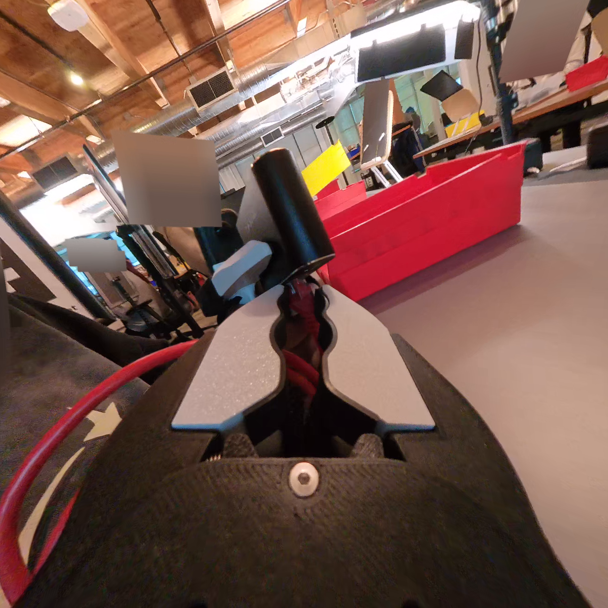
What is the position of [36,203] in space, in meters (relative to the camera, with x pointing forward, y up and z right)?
(4.009, 1.580, -4.208)

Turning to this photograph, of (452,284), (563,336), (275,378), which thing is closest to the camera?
(275,378)

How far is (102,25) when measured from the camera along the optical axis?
2694 millimetres

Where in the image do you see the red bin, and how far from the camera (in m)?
(424, 227), 0.336 m

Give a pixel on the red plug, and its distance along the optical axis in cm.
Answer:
(301, 291), 13.2 cm

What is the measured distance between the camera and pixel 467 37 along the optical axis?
2.044ft

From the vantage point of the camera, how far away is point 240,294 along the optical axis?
168mm

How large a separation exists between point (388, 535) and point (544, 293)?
0.925 ft

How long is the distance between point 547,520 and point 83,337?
16.24 inches

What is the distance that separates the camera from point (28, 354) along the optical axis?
0.703ft

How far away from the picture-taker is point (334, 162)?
59.8 cm

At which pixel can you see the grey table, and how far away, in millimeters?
[513,329], 212 millimeters

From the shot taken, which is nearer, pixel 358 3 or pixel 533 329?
pixel 533 329

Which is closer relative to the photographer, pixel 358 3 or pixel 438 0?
pixel 438 0

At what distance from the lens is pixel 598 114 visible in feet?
4.51

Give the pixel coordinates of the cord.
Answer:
(303,370)

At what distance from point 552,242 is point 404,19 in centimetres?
68.1

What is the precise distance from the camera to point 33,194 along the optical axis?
387.1cm

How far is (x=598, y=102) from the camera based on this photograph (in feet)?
4.45

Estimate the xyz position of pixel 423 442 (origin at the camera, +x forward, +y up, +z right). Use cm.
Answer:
(6.0, -3.3, 2.8)

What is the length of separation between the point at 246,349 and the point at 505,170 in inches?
15.84
